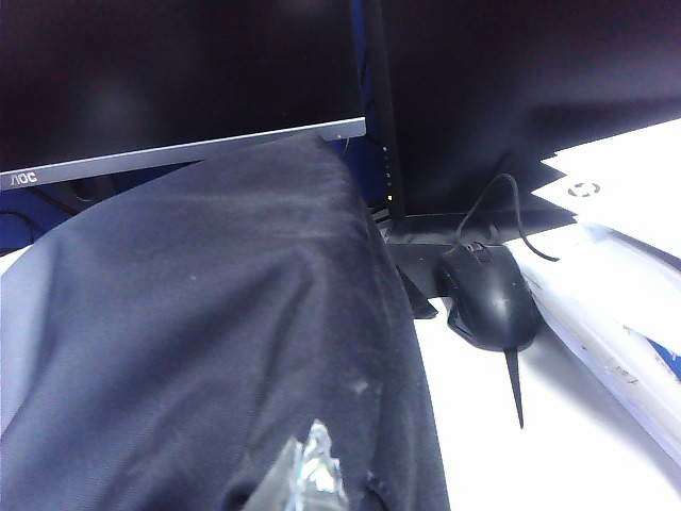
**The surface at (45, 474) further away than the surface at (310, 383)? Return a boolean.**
true

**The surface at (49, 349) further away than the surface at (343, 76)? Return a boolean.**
false

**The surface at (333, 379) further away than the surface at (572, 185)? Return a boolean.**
false

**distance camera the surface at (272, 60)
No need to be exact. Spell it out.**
four hundred sixteen millimetres

